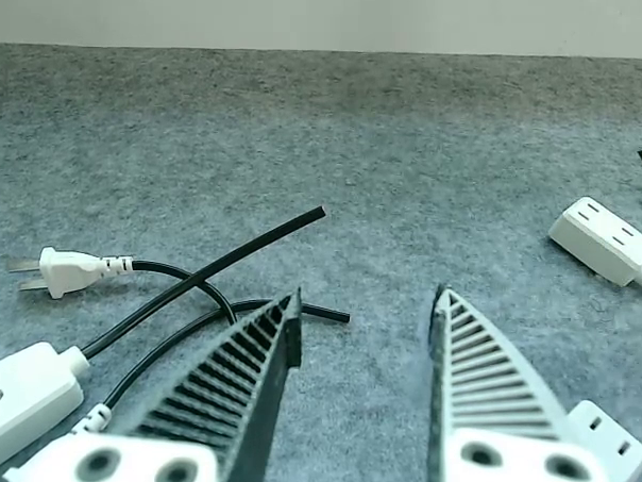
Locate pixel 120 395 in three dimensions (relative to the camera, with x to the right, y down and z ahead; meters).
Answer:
(-0.082, 0.063, 0.200)

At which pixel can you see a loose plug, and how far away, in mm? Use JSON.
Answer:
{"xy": [73, 270], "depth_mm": 229}

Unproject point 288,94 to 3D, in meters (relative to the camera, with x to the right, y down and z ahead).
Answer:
(-0.026, -0.118, 0.387)

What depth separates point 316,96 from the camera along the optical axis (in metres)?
0.388

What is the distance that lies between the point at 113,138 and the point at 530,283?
28.1 centimetres

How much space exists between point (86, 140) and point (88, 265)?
0.428 feet

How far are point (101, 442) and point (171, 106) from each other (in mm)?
324

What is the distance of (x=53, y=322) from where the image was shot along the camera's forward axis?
0.739 feet

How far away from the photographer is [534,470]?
0.240 feet

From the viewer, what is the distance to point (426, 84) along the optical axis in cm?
41.6

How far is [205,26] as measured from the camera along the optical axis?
15.93 inches

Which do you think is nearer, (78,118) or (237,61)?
(78,118)

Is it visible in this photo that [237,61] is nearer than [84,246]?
No

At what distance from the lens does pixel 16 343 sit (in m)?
0.216

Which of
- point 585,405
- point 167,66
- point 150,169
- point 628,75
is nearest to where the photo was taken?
point 585,405

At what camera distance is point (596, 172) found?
0.346 meters

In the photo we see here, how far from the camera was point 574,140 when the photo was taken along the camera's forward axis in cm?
37.2

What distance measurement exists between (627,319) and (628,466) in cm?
9.8
